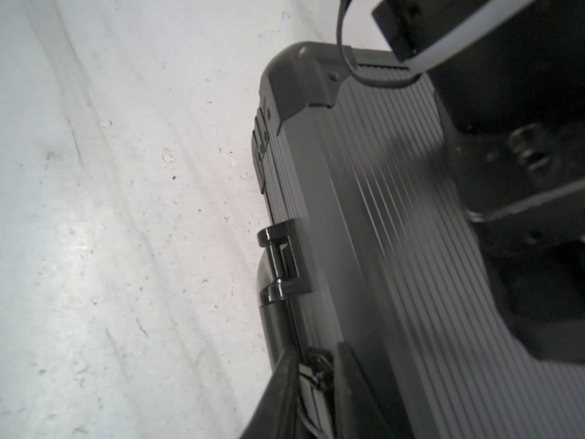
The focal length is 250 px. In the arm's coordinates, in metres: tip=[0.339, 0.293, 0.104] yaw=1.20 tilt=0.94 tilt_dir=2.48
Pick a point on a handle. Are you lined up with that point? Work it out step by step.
Handle: pixel (274, 326)
Going straight down, the gripper lands at: (330, 361)
Gap right in the image ≈ -0.011 m
Gap up in the image ≈ 0.013 m
Image right, in the arm's axes = (cos(yaw), sin(yaw)) = (cos(1.20), sin(1.20)) = (0.362, 0.932)
Image up, in the arm's axes = (-sin(yaw), cos(yaw)) = (-0.932, 0.362)
Move = gap right · image right + gap up · image up = -0.011 · (0.362, 0.932) + 0.013 · (-0.932, 0.362) = (-0.016, -0.006) m
Target = tip + move = (0.339, 0.293) + (-0.016, -0.006) = (0.323, 0.287) m
Length of the move = √((-0.016)² + (-0.006)²) = 0.017 m
Lined up (within 0.02 m)? 0.017 < 0.02, so yes
